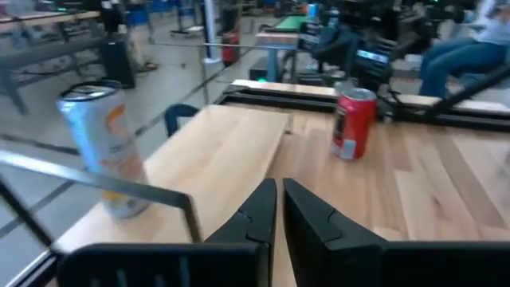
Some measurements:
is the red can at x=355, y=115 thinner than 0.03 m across No.
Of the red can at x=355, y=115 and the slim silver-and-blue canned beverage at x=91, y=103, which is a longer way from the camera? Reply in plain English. Between the red can at x=355, y=115 and the slim silver-and-blue canned beverage at x=91, y=103, the greater distance from the camera belongs to the red can.
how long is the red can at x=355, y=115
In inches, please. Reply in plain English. End to end, the red can at x=355, y=115 spans about 5.1 in.
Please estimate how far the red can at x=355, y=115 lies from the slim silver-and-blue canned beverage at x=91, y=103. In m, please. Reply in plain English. Measured point to point, the red can at x=355, y=115 and the slim silver-and-blue canned beverage at x=91, y=103 are 0.373 m apart.
